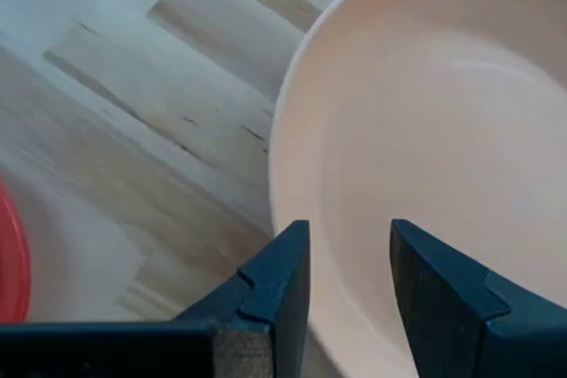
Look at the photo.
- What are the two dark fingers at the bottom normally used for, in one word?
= Gripping
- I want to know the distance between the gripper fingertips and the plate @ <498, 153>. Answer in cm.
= 15.4
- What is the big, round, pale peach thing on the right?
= A plate or shallow dish
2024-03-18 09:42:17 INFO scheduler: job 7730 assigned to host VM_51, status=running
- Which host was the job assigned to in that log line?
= VM_51
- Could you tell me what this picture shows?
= A dark two-fingered gripper is held over a pale peach plate or shallow dish on a wooden surface, with the edge of something red at the left.
